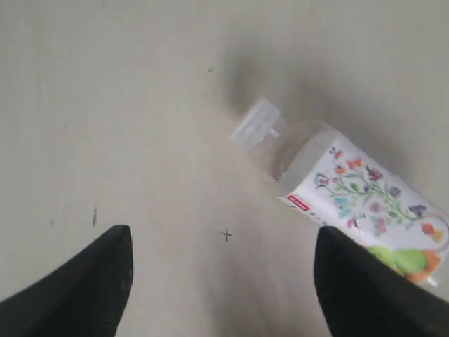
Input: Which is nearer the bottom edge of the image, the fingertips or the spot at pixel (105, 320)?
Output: the spot at pixel (105, 320)
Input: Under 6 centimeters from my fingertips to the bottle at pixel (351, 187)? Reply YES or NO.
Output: NO
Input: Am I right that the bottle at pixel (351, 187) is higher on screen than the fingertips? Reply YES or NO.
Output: YES
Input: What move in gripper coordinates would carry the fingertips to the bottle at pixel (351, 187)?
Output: right by 8.5 centimeters, then down by 2.7 centimeters, then forward by 10.8 centimeters
